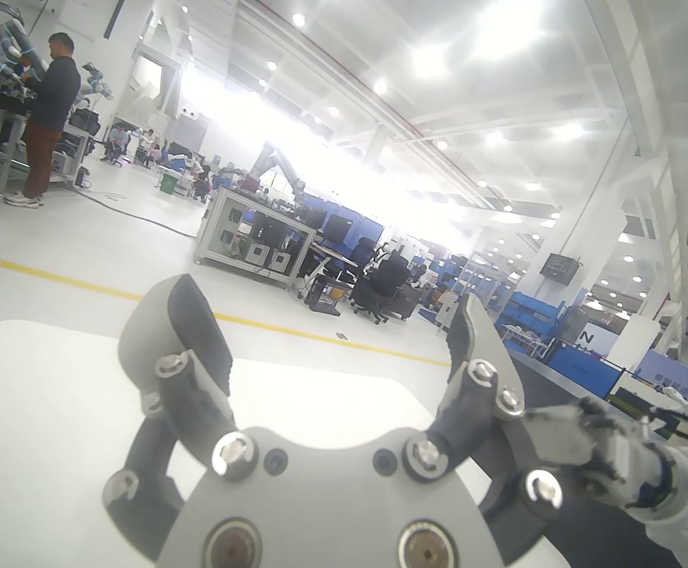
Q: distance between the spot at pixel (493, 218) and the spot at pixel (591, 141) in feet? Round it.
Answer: 10 feet.
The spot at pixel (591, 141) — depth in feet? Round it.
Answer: 16 feet.
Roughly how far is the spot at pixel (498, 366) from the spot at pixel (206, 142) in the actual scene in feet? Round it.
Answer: 29 feet.
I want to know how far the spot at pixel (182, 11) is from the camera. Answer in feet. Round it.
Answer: 18 feet.
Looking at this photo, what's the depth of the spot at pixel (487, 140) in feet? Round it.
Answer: 21 feet.
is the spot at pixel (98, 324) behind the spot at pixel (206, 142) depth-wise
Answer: Nope.
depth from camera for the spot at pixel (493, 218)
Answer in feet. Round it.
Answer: 25 feet.
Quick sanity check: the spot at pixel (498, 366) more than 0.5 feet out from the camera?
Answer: Nope.
